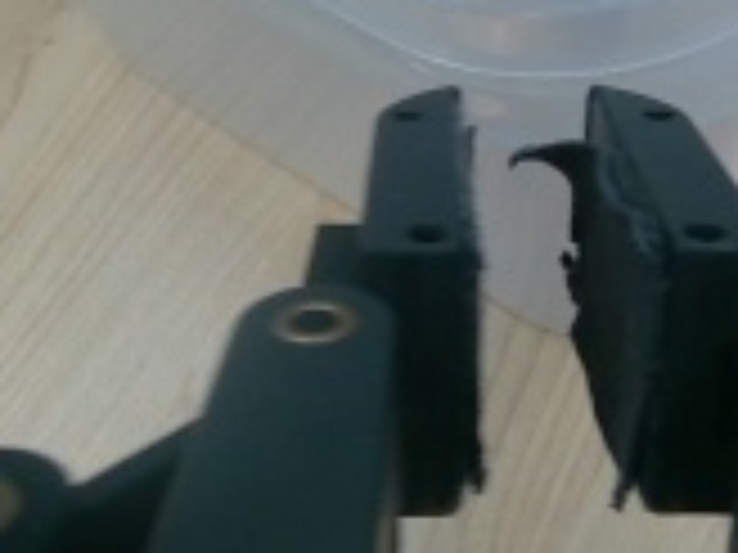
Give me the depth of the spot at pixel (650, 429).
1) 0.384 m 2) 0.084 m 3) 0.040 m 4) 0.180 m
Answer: 2) 0.084 m
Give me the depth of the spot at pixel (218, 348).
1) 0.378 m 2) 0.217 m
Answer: 2) 0.217 m
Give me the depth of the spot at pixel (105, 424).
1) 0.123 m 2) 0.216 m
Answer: 2) 0.216 m
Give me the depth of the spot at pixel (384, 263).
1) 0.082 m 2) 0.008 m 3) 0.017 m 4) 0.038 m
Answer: 1) 0.082 m
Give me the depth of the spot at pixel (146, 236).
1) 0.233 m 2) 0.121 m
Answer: 1) 0.233 m
